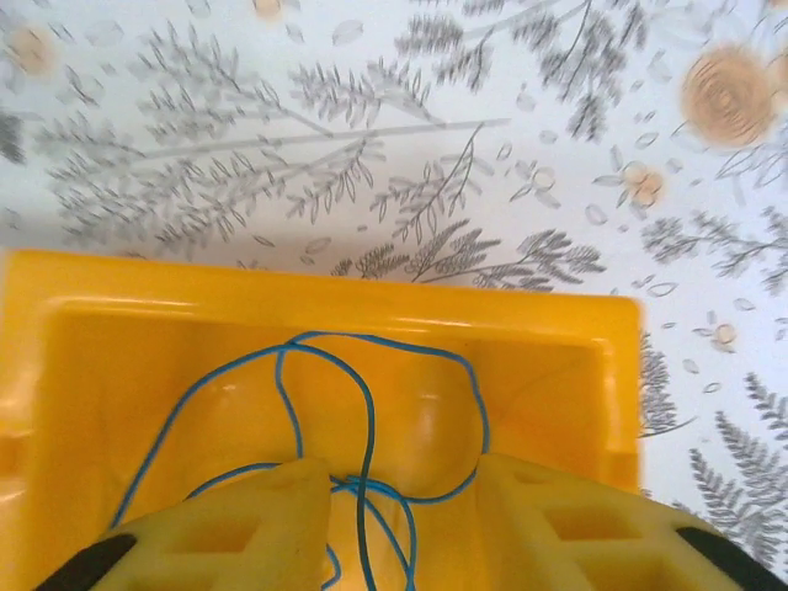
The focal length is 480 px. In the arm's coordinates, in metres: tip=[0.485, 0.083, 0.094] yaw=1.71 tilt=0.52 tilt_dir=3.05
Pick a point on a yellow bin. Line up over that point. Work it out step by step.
Yellow bin: at (307, 297)
Spot straight below the gripper: (374, 415)
Error right in the image ≈ -0.018 m
Error up in the image ≈ 0.035 m
Image right, in the arm's axes = (cos(yaw), sin(yaw)) = (cos(1.71), sin(1.71)) = (-0.139, 0.990)
Image up, in the arm's axes = (-sin(yaw), cos(yaw)) = (-0.990, -0.139)
Move = error right × image right + error up × image up = -0.018 × (-0.139, 0.990) + 0.035 × (-0.990, -0.139) = (-0.032, -0.023) m
Goal = tip + move = (0.485, 0.083) + (-0.032, -0.023) = (0.453, 0.060) m
Length of the move = √((-0.032)² + (-0.023)²) = 0.039 m
Already lined up (within 0.02 m)? 0.039 ≥ 0.02, so no
